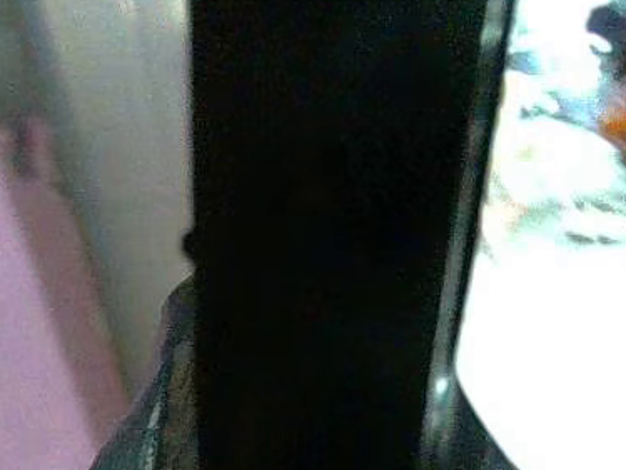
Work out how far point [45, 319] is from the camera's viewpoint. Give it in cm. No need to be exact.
approx. 61 cm
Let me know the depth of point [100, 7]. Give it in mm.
approx. 762 mm
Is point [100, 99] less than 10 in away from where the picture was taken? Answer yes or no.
no
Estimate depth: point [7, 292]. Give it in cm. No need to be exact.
approx. 55 cm
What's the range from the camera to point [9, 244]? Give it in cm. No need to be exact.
approx. 57 cm
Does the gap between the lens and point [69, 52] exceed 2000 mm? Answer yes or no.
no
